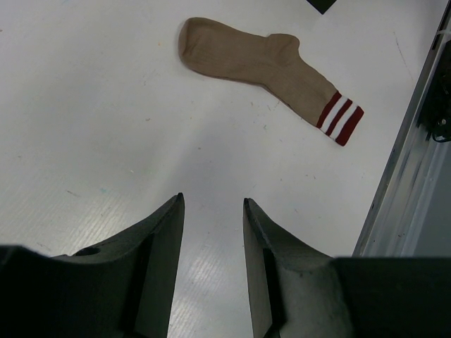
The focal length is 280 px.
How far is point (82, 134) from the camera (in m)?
0.33
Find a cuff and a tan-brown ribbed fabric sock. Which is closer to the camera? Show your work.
Cuff: pixel (340, 116), depth ~ 43.0 cm
Tan-brown ribbed fabric sock: pixel (218, 51), depth ~ 38.7 cm
Comparison: 38.7 < 43.0
Closer to the camera: tan-brown ribbed fabric sock
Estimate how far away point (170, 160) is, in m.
0.36
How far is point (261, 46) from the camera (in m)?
0.41
